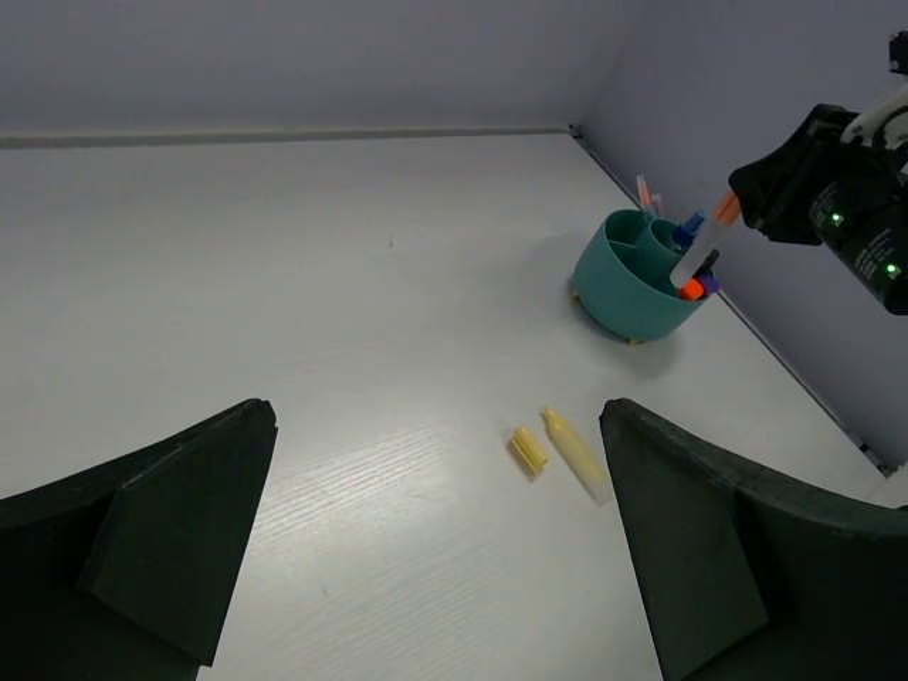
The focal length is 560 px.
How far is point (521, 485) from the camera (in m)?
0.50
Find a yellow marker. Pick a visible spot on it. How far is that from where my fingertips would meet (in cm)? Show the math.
Where the fingertips would meet: pixel (435, 409), depth ≈ 14.9 cm
Yellow marker: pixel (588, 468), depth ≈ 52.5 cm
Forward = object depth - fingertip depth = 52.5 - 14.9 = 37.6 cm
Right of the fingertips ≈ 12.9 cm
Down from the fingertips ≈ 9.7 cm
Distance = √(forward² + right² + down²) = √(37.6² + 12.9² + 9.7²) = 40.9 cm
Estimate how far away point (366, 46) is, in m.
0.69
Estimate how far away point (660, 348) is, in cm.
68.3
